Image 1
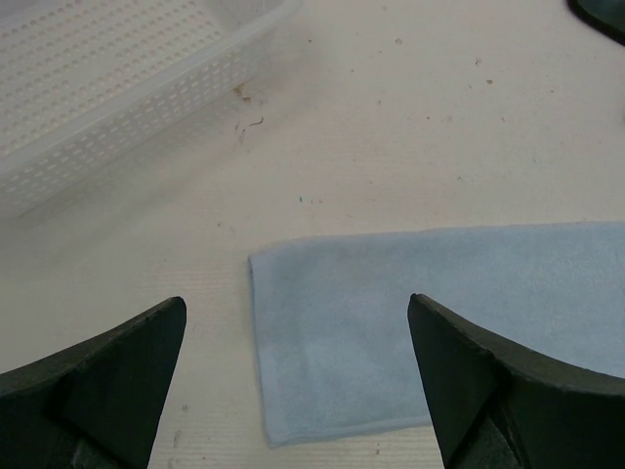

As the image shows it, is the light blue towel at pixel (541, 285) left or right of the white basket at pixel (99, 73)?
Right.

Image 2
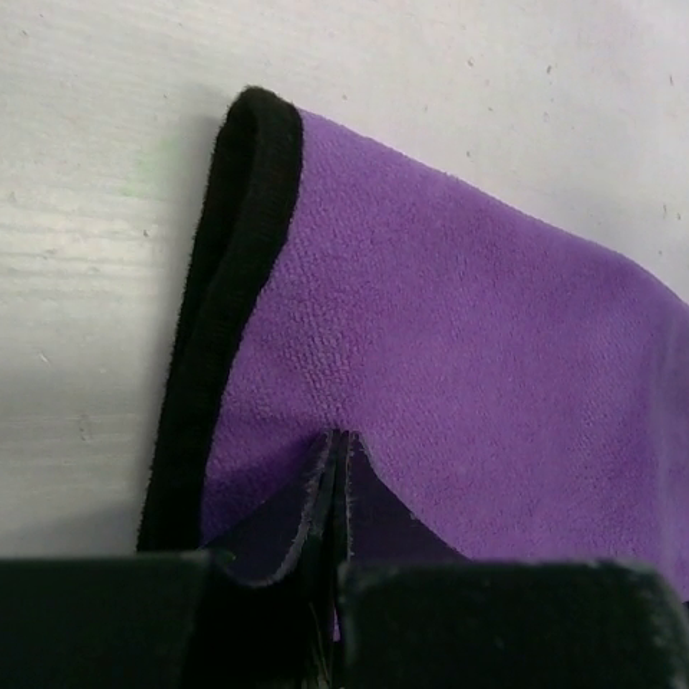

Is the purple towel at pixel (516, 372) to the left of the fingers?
No.

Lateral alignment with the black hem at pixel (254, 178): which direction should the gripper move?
Left.

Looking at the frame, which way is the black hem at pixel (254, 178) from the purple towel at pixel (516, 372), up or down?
Up.

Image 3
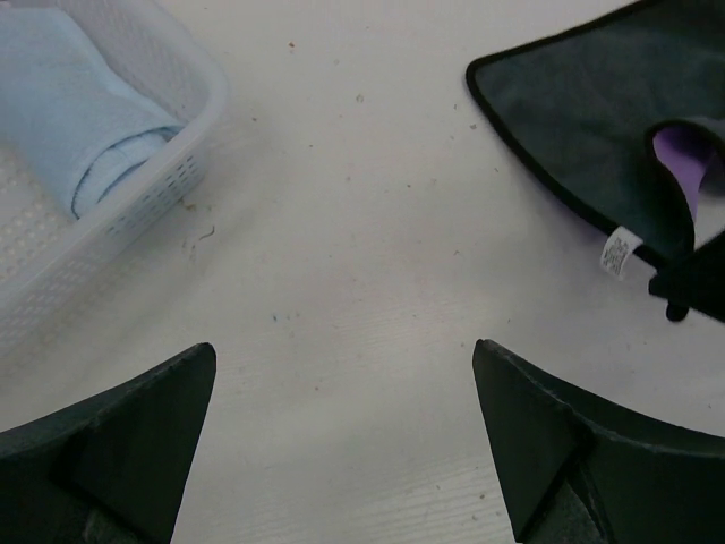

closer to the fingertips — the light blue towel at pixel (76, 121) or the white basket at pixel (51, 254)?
The white basket.

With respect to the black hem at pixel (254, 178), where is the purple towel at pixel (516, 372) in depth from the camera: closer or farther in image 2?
Farther.

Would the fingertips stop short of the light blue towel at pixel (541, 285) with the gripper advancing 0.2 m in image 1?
No.

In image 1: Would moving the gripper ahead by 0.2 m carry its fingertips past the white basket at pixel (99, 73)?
No.

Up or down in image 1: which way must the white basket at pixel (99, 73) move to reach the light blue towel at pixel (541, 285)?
Down.

